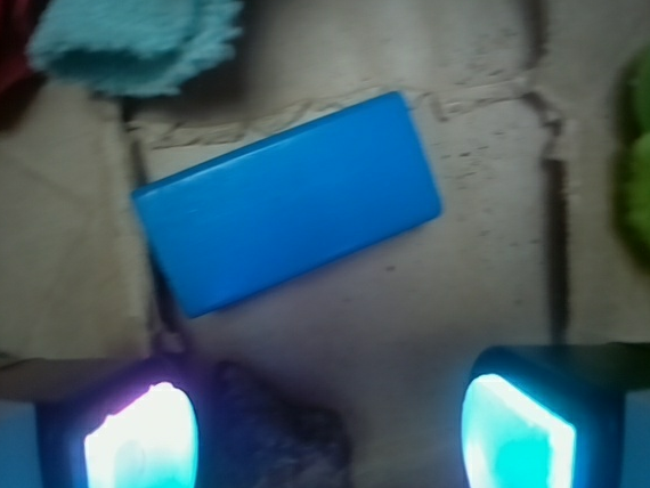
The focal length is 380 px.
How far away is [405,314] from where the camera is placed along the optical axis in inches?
3.92

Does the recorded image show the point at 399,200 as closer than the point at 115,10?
No

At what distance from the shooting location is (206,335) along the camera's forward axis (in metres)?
0.095

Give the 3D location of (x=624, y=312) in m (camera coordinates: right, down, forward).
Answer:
(0.081, 0.018, 0.097)

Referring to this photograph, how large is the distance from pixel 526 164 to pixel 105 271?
0.110 meters

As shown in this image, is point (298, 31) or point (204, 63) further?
point (298, 31)

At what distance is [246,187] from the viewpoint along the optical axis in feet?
0.256

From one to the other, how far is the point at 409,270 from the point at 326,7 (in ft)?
0.228

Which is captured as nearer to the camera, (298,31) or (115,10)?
(115,10)

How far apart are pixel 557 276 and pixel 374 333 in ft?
0.172

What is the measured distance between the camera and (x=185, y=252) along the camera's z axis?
0.078 metres

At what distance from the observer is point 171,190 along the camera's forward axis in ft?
0.251

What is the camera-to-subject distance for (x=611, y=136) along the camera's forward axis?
9.5cm

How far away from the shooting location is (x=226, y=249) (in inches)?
3.09

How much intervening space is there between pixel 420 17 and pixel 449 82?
18 millimetres

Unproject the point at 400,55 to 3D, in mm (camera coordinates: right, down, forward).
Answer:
(19, -47, 94)

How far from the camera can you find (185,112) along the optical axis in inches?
3.51

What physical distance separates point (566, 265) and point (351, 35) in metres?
0.083

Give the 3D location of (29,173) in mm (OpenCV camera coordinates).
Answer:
(-72, -17, 86)

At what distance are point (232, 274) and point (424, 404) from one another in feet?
0.208

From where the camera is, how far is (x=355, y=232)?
8.1cm
